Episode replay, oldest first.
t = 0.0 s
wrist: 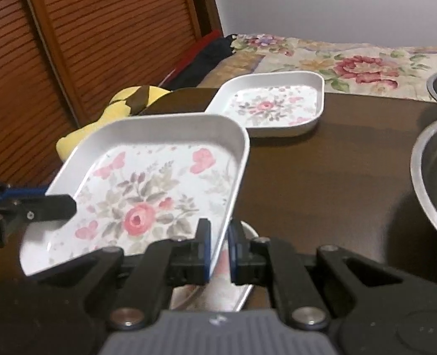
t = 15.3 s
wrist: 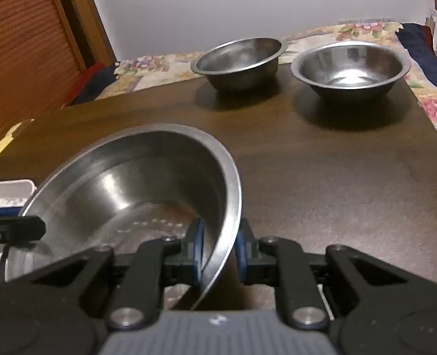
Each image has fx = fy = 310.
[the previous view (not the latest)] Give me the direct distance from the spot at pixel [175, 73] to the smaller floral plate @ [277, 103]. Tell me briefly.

Looks like 0.892 m.

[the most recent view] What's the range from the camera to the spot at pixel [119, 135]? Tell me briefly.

0.204 m, roughly.

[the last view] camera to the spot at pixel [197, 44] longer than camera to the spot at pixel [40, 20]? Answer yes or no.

yes

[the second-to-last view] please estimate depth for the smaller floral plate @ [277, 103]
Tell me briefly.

0.412 m, roughly.

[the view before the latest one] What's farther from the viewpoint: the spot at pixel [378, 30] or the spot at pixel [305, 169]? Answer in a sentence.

The more distant is the spot at pixel [378, 30].

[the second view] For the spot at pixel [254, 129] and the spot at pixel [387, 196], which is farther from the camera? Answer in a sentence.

I think the spot at pixel [254, 129].

